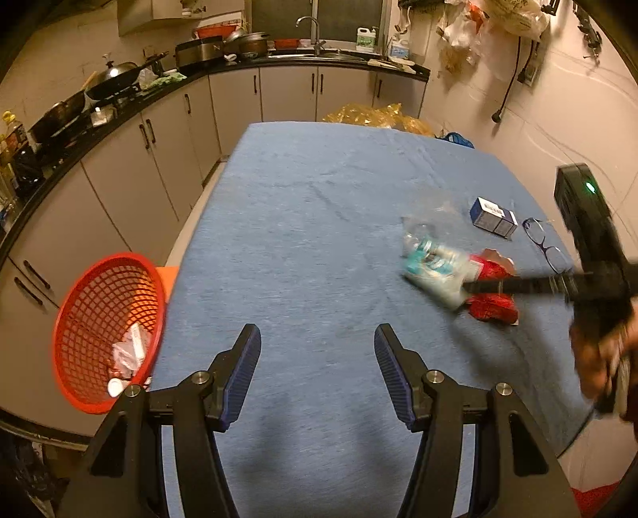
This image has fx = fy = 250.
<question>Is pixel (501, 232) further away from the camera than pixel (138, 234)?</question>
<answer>No</answer>
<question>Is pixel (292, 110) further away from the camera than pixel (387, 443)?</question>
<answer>Yes</answer>
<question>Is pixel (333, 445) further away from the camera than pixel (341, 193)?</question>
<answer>No</answer>
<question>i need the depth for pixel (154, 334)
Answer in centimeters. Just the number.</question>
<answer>18.8</answer>
